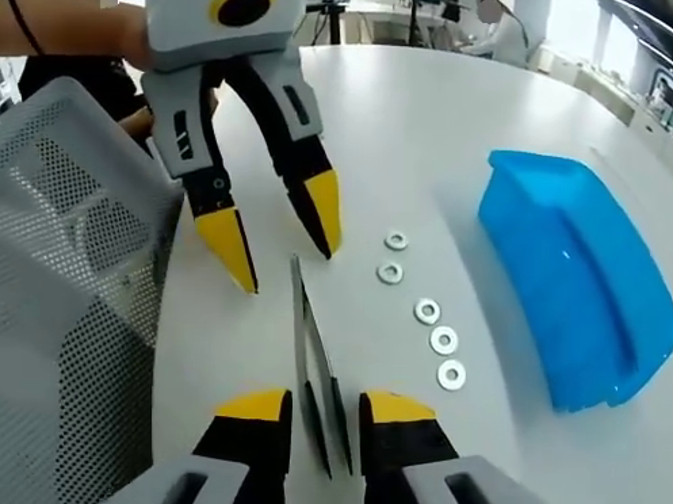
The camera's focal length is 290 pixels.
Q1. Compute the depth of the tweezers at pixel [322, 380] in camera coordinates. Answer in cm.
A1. approx. 12.8 centimetres

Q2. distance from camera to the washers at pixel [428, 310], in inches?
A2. approx. 5.9 inches

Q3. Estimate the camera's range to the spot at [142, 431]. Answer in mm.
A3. approx. 115 millimetres

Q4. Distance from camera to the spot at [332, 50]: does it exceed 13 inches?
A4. yes

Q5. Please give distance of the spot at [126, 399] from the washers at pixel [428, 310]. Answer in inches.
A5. approx. 7.3 inches

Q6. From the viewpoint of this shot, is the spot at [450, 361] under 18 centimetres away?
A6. yes

